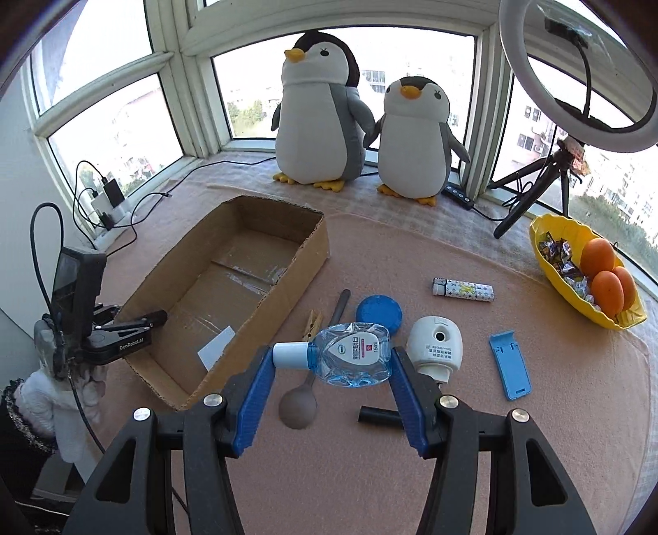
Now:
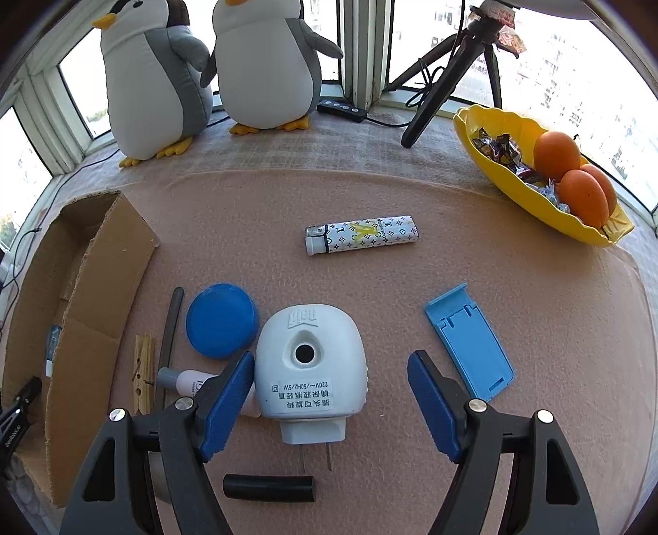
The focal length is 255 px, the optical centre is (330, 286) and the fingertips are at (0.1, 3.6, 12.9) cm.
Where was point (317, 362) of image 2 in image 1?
[446, 340]
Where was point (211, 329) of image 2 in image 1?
[374, 319]
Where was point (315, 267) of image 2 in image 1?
[436, 302]
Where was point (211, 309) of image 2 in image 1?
[376, 308]
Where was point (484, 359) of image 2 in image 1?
[515, 375]
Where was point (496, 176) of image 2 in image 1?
[547, 271]
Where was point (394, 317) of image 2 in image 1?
[472, 339]
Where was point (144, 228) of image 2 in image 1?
[326, 243]
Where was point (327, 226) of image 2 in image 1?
[447, 280]
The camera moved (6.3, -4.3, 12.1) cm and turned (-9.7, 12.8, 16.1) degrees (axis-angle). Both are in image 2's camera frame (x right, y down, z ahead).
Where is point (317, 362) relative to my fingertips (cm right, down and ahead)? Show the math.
Same point in image 1: (446, 340)
Lens distortion: small
Without the rotation = (446, 340) rotated by (9.7, -12.8, -16.1) degrees = (386, 270)
Parallax in y = 270 − 362 = -92 px
Pixels from centre = 270 − 286 = -16 px
Depth = (focal length × move down − pixels from centre × move ahead) / parallax = (255 × (-4.3) − (-16) × 12.1) / (-92) = (-1096.5 − (-193.6)) / (-92) = -902.9 / (-92) = 9.8 cm
Right of the camera = (x − centre x) × depth / focal length = (317 − 330) × 9.8 / 255 = -0.5 cm
Down from the camera = (y − centre y) × depth / focal length = (362 − 286) × 9.8 / 255 = 2.9 cm
From the fingertips = (right, down, depth) − fingertips = (-0.5, 2.9, 9.8) − (0.1, 3.6, 12.9) = (-0.6, -0.7, -3.1) cm
Would the fingertips close on that exact spot? maybe
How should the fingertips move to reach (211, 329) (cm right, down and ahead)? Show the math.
Same point in image 1: (374, 319)
Lens distortion: too large to triangulate
Depth by eye ≈ 14.4 cm
Right of the camera ≈ -7.4 cm
Down from the camera ≈ 2.7 cm
From the fingertips = (right, down, depth) − fingertips = (-7.4, 2.7, 14.4) − (0.1, 3.6, 12.9) = (-7.5, -0.9, 1.5) cm
Would the fingertips close on that exact spot? no
